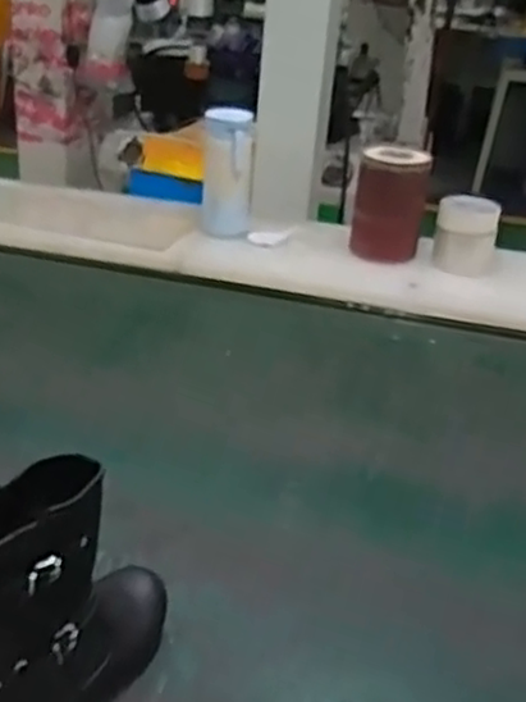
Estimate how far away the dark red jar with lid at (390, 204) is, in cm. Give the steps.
Edges: (397, 144), (379, 262)
Real size ≈ 17.1 cm
Apparent size = √((397 − 379)² + (262 − 144)²) = 119 px
Focal length ≈ 860 px
Depth = focal length × real size / apparent size = 860 × 17.1 / 119 = 123.6 cm
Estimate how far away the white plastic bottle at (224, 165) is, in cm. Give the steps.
Edges: (229, 107), (226, 238)
Real size ≈ 19.7 cm
Apparent size = √((229 − 226)² + (238 − 107)²) = 131 px
Depth = focal length × real size / apparent size = 860 × 19.7 / 131 = 129.3 cm
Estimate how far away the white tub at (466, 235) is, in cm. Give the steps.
Edges: (471, 195), (458, 275)
Real size ≈ 11.9 cm
Apparent size = √((471 − 458)² + (275 − 195)²) = 81 px
Depth = focal length × real size / apparent size = 860 × 11.9 / 81 = 126.3 cm
